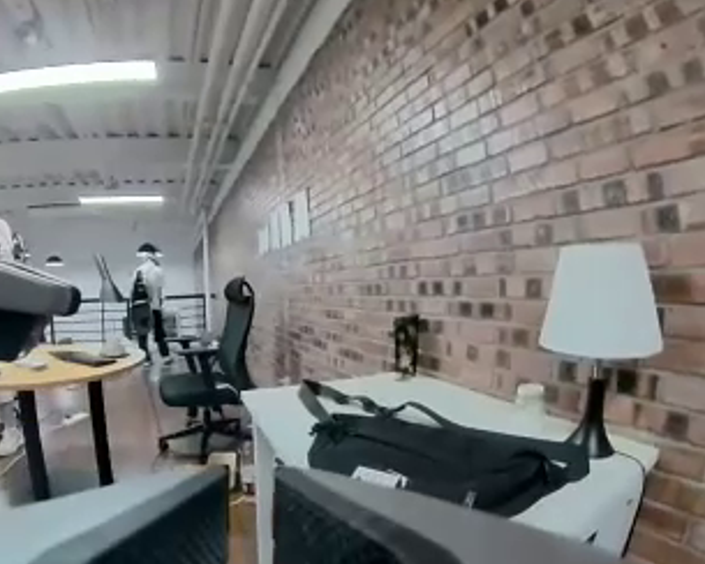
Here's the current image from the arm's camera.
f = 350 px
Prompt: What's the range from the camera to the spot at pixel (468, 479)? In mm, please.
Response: 441 mm

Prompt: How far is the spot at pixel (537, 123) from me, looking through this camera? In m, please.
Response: 0.778 m

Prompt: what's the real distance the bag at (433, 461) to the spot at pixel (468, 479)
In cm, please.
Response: 6.5 cm

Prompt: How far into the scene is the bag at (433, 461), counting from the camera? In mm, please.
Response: 495 mm

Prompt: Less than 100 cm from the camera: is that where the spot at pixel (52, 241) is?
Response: Nope

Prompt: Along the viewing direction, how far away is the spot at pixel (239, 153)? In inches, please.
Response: 135.6 in

